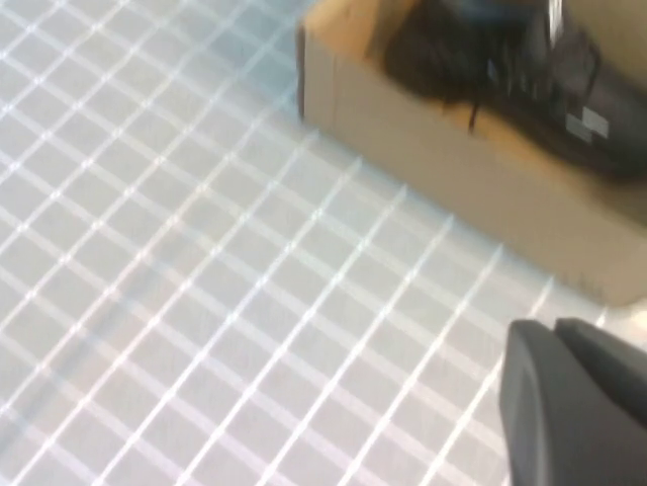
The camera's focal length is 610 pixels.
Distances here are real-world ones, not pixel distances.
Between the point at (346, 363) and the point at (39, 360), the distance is 23.8 cm.
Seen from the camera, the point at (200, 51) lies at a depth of 58.7 cm.
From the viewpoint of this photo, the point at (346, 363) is 47.9 cm away.
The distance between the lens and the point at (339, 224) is 52.3 cm.
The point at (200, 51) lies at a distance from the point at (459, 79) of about 24.5 cm.
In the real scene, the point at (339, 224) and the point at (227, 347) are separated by 14.0 cm, point to point.
